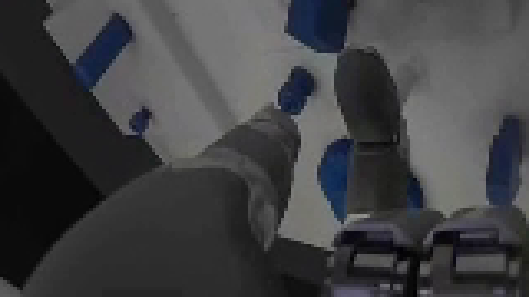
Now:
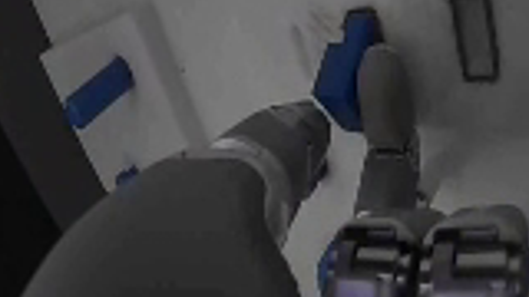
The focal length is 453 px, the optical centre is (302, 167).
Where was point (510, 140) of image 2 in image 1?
[468, 44]
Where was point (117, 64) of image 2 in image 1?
[115, 21]
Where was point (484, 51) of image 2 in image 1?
out of view
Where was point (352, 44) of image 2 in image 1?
out of view
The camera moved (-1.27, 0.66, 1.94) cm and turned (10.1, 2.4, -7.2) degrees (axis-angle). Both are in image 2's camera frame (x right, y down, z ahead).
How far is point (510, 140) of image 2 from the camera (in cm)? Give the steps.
Same point in image 1: (468, 44)
Lens distortion: too large to triangulate
Estimated depth ≈ 13.3 cm
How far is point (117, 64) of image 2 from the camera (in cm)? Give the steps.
Same point in image 1: (115, 21)
Lens distortion: too large to triangulate
Estimated depth ≈ 22.2 cm
